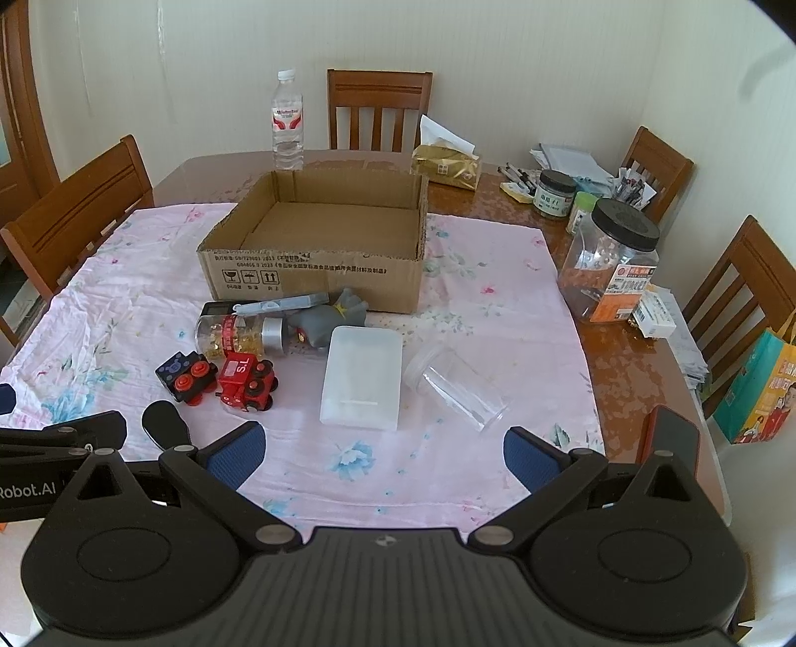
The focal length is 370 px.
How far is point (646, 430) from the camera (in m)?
0.324
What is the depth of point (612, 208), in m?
0.364
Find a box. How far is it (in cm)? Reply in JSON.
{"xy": [443, 164], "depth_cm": 63.6}
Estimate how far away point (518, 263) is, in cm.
49.9
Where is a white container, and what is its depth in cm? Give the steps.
Position in the image: (363, 365)
Endpoints: (357, 426), (369, 327)
Size in pixels = √((369 − 357)² + (426 − 327)²) = 100 px
Physical size ≈ 8.5 cm
Depth = focal length × physical size ÷ size in pixels = 370 × 8.5 ÷ 100 = 31.4 cm
